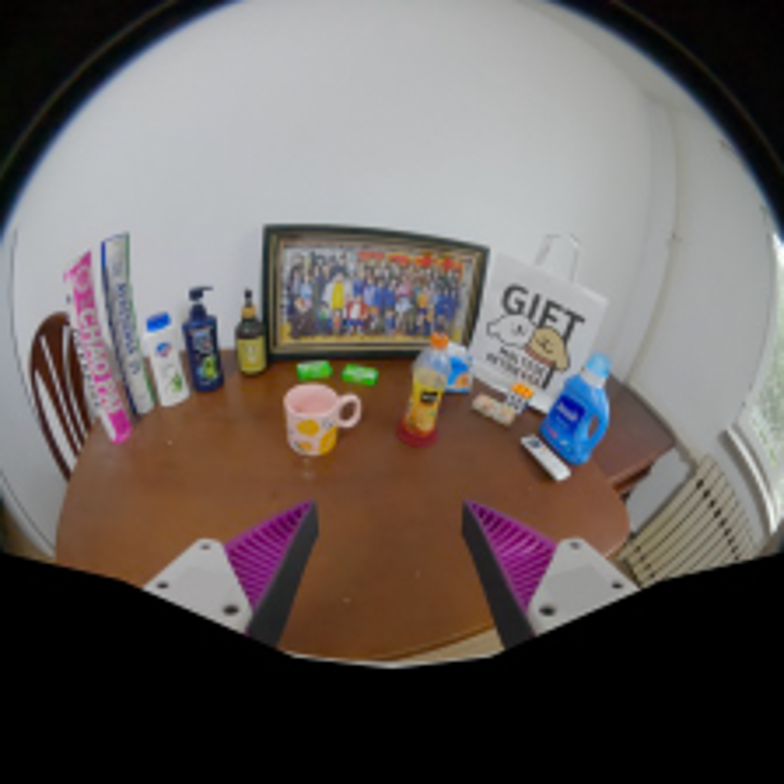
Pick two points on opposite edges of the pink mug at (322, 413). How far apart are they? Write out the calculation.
True span ≈ 12.0 cm
Endpoints: (322, 386), (322, 453)
Span in pixels = 453 - 386 = 67 px
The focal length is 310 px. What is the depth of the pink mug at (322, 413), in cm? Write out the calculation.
Depth = focal length * true span / span in pixels = 310 * 12.0 / 67 = 55.5 cm
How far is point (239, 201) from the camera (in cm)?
57.6
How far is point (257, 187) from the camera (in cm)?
57.2
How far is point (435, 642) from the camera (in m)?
0.29
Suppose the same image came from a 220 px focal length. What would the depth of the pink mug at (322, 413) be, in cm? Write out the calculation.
Depth = focal length * true span / span in pixels = 220 * 12.0 / 67 = 39.4 cm
